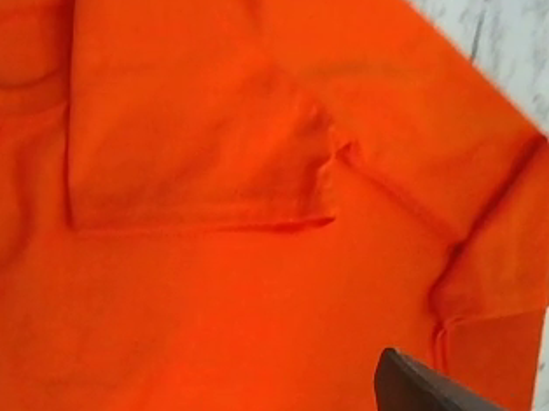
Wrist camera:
Prompt: What distance separates the point at <132, 100> from the point at <408, 245>? In metres, please.
Response: 0.210

Prompt: What's the camera depth reading for the point at <133, 137>? In metres, please.
Response: 0.317

Prompt: What is the direct line distance between the point at <20, 104> and the point at <469, 9>? In metres, please.
Response: 0.321

